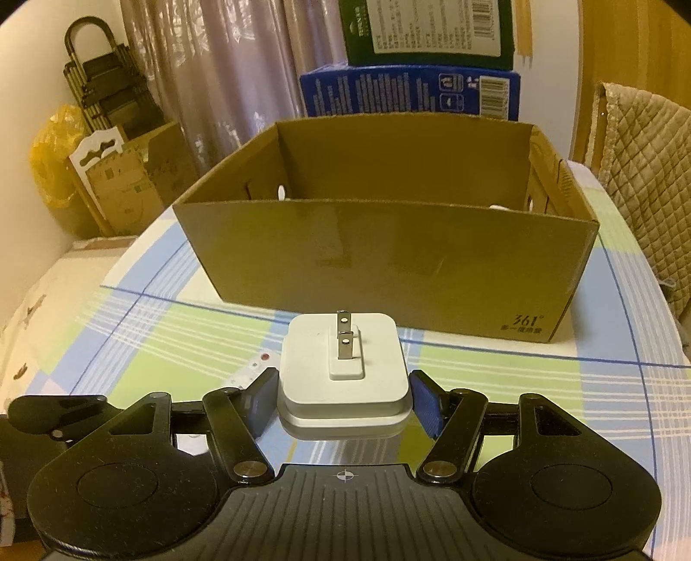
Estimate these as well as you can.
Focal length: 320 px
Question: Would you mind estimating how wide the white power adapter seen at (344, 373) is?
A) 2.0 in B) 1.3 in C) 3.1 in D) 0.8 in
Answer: A

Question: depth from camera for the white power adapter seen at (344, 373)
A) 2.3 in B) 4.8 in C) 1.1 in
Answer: B

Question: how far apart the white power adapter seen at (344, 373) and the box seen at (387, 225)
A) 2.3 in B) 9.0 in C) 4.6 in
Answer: C

